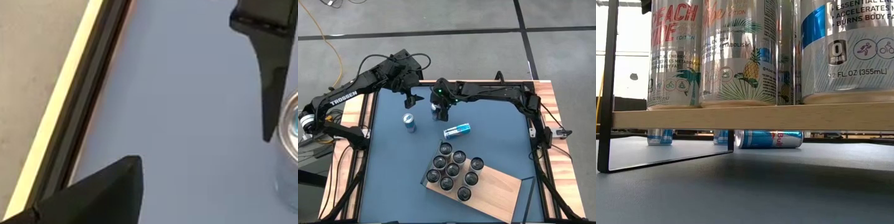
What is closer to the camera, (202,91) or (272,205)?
(272,205)

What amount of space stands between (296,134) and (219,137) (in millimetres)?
152

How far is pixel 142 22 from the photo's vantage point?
1.416 feet

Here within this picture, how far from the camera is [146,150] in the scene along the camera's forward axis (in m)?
0.371

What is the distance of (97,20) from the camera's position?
41.0cm

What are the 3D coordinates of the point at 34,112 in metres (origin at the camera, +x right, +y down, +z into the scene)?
(-0.327, 0.001, 1.293)

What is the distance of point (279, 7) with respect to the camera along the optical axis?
0.173 meters

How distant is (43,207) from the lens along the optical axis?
0.264 feet

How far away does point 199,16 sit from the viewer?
1.381 feet

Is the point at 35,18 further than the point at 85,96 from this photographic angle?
Yes

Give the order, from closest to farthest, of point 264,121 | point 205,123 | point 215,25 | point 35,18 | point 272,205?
point 264,121 < point 272,205 < point 205,123 < point 215,25 < point 35,18

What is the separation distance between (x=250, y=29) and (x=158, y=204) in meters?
0.207

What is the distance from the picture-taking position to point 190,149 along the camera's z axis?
361 millimetres

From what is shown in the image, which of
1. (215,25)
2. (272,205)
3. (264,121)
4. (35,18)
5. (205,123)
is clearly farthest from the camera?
(35,18)

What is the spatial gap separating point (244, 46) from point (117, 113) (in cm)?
14.0

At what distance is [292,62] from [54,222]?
0.342 meters

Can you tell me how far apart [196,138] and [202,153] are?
0.015m

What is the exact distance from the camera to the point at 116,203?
3.53 inches

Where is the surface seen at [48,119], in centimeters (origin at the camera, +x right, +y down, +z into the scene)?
(-8.7, 0.6, 39.0)

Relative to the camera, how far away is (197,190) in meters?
0.343

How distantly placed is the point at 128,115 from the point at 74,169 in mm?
67

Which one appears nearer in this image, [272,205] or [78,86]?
[272,205]

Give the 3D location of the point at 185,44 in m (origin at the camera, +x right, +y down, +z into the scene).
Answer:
(0.038, -0.068, 0.410)
